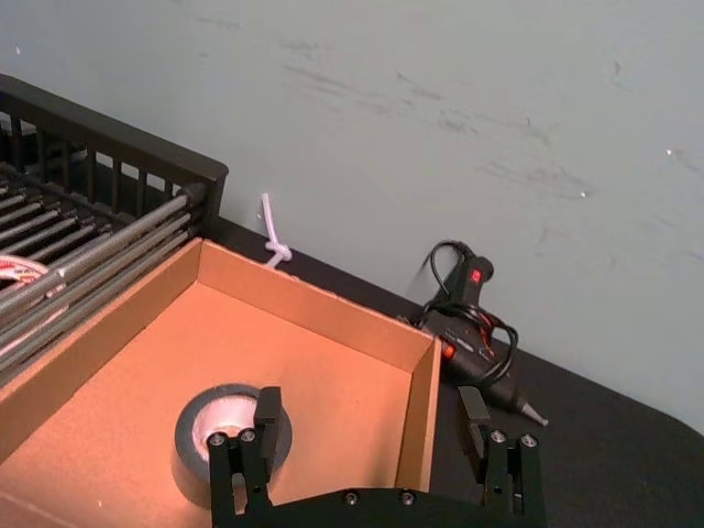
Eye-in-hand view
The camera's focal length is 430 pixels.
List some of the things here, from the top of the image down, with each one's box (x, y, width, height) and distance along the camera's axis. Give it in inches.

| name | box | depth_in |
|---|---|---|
| black dish rack | [0, 75, 228, 178] | 13.9 |
| cardboard box | [0, 240, 440, 287] | 8.7 |
| gray duct tape roll | [172, 384, 121, 124] | 9.2 |

